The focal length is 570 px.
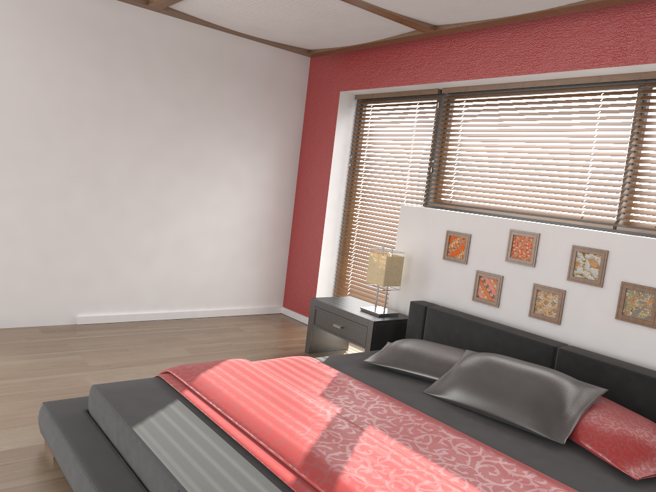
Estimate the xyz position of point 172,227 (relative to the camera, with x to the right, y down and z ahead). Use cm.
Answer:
(-129, -16, 471)

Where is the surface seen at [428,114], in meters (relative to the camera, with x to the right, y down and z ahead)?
(0.79, -1.03, 4.47)

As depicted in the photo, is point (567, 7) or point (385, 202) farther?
point (385, 202)

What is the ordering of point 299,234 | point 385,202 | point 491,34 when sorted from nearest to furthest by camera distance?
1. point 491,34
2. point 385,202
3. point 299,234

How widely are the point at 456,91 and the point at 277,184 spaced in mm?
1896

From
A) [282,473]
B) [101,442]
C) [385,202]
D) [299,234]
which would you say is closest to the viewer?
[282,473]

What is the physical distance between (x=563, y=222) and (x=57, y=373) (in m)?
3.16

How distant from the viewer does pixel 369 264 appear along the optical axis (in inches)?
158

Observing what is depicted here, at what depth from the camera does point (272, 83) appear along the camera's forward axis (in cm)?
509

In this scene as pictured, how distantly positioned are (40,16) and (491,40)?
3056 millimetres

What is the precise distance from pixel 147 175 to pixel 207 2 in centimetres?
147

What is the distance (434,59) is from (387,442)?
115 inches

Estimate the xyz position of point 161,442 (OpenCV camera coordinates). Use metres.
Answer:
(-0.59, 0.69, 1.99)

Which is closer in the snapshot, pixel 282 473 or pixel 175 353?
pixel 282 473

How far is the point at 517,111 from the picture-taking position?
3.85 metres

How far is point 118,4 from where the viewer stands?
4.19 m

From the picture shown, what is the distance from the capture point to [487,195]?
3.96 meters

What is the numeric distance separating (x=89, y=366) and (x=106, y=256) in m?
1.15

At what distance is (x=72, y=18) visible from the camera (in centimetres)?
402

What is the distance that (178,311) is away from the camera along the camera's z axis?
486 centimetres

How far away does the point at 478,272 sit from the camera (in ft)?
12.0

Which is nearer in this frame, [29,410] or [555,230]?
[29,410]

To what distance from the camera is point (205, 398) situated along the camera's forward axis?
2.35 metres
